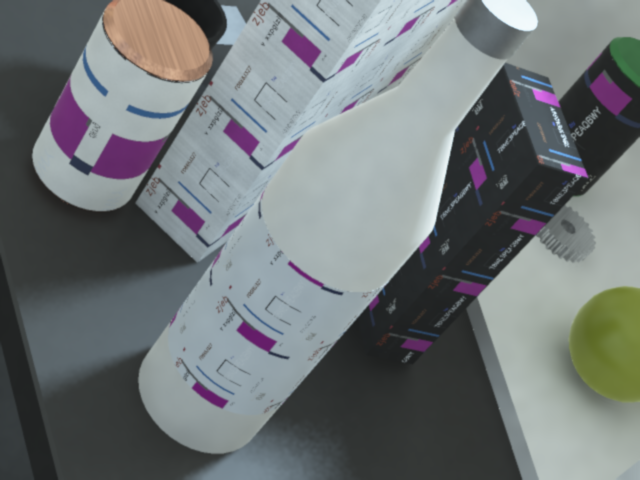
Operator: From where the camera stands, is point (6, 413) or the bottle near (322, 241) closer?
[1] point (6, 413)
[2] the bottle near (322, 241)
Robot: [2]
Operator: how about point (107, 138), is it farther than 40 inches from the camera
[1] Yes
[2] No
Robot: [2]
Operator: Can you tell me whether the box near (479, 212) or the can near (605, 108) is closer to the camera?
[1] the box
[2] the can
Robot: [1]
Operator: Point (308, 395) is how far from the camera?
[1] 30 inches
[2] 19 inches
Robot: [1]
Operator: Could you work out the distance between the bottle near (322, 241) and the box near (479, 212)?
[1] 7 inches
[2] 4 inches
Robot: [1]
Operator: In this image, is point (495, 56) over 30 inches away from the camera?
[1] No
[2] Yes
Robot: [1]
